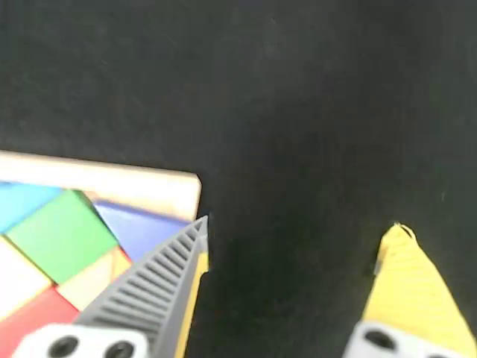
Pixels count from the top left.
> In the wrist camera image, does the blue triangle at pixel (138, 229) need to be moved right or left to be at the green square at pixel (63, 238)?
left
> For grasp planning: is the width of the green square at pixel (63, 238) more than 3.1 inches?
no
